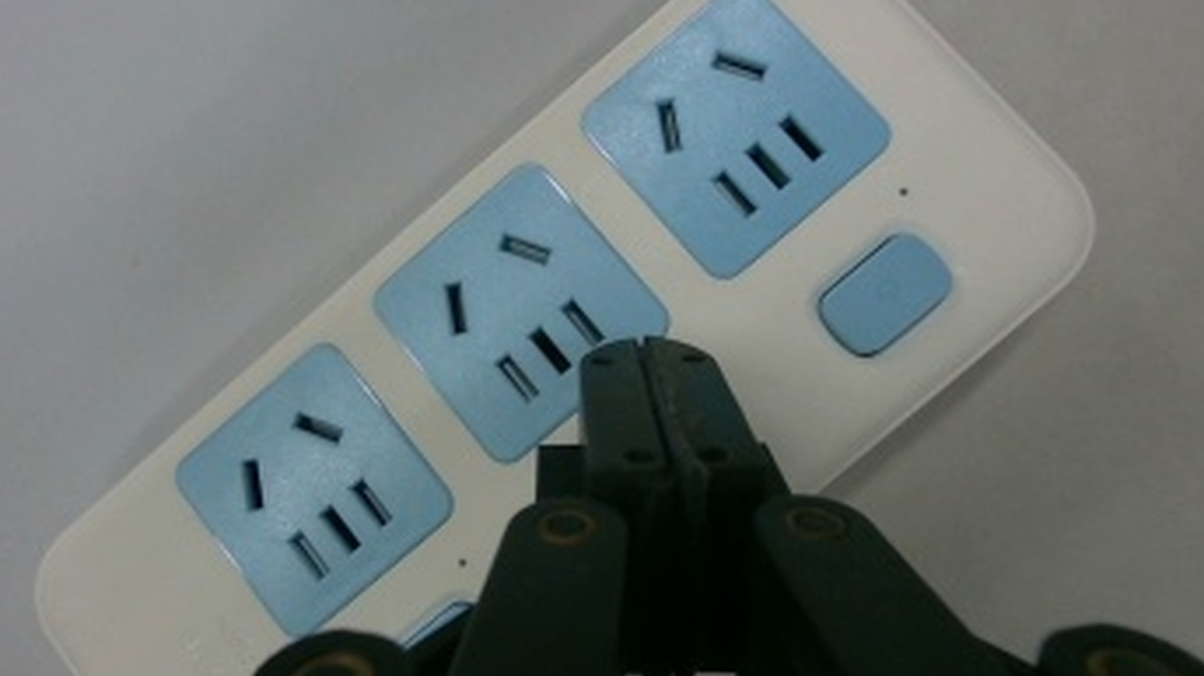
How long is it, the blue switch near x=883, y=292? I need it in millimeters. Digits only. 18
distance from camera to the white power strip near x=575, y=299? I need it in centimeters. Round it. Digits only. 11
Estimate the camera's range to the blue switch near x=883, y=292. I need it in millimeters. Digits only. 108
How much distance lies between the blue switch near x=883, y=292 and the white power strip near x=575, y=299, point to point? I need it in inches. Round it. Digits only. 2
